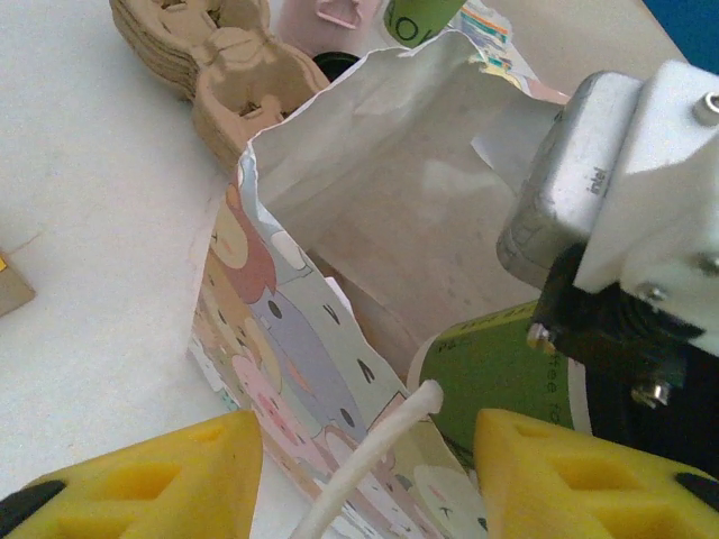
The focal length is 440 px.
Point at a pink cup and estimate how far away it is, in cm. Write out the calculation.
Location: (318, 27)
Opposite edges: (278, 28), (370, 28)
Size in the image = 370 - 278 = 92 px
Real size ≈ 9.4 cm
Depth = focal length · real size / size in the image = 440 · 9.4 / 92 = 45.0 cm
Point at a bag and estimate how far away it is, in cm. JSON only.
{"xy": [371, 193], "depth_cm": 23.4}
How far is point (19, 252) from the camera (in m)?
0.305
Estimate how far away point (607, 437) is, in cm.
10.3
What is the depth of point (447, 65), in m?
0.147
